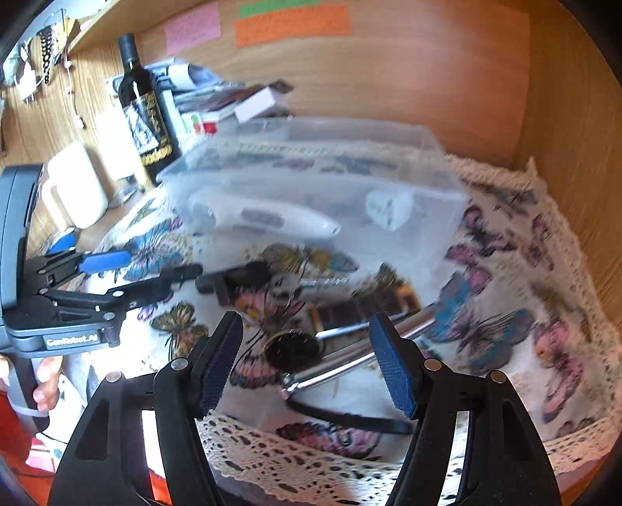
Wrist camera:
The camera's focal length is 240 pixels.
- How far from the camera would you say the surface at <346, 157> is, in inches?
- 12.9 inches
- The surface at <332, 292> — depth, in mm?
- 174 millimeters
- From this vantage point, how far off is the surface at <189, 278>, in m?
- 0.191 meters
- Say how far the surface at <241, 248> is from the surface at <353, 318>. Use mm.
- 118 millimeters
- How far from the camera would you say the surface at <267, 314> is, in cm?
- 16.6 centimeters
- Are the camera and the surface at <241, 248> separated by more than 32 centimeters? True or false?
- false
